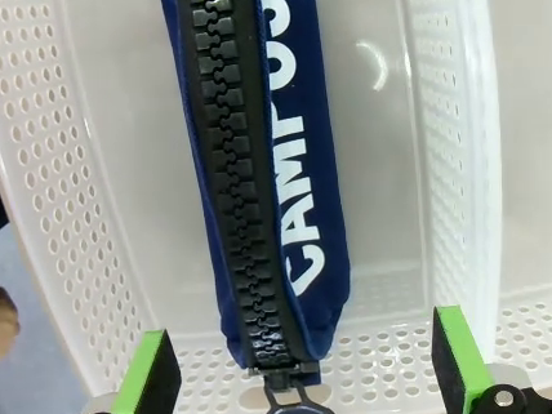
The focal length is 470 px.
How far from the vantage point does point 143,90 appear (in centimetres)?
24.8

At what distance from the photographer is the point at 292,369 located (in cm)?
20.6

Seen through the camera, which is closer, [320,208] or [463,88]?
[463,88]

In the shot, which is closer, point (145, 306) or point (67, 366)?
point (145, 306)

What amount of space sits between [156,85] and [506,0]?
0.643 feet

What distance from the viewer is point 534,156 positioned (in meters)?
0.242

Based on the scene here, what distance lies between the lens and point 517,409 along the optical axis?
0.087 m

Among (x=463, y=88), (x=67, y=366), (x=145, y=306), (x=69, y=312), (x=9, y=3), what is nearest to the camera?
(x=463, y=88)

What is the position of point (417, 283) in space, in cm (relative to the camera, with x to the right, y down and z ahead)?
(8.7, 4.7, 27.8)

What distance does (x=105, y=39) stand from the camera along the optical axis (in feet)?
0.779

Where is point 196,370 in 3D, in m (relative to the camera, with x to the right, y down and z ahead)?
(-0.050, 0.104, 0.283)

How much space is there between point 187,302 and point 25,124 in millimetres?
153

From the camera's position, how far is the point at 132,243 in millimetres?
285

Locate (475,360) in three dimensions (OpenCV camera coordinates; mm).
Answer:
(51, 39, 109)

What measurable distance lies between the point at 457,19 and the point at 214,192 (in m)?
0.113

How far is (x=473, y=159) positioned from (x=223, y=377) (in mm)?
194

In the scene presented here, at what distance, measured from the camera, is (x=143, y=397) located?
0.108 meters

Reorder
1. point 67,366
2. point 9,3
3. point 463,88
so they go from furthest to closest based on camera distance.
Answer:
point 67,366 > point 9,3 > point 463,88

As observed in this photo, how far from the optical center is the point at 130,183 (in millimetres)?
270

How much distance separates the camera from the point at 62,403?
5.425 feet

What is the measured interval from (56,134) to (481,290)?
22.5 cm

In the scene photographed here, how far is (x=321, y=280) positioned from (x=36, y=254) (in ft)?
0.493

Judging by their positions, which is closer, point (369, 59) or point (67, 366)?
point (369, 59)
